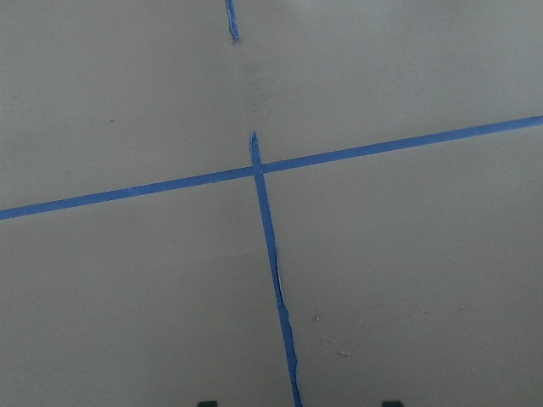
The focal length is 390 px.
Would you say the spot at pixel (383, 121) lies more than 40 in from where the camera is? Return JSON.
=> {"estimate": false}
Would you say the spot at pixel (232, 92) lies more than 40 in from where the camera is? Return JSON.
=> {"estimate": false}
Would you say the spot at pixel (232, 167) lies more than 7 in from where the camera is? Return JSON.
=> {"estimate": true}
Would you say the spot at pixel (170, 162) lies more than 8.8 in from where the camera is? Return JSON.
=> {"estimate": true}
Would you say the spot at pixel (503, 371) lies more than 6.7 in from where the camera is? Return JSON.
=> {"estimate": true}
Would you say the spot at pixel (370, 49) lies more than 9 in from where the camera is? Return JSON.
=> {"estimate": true}
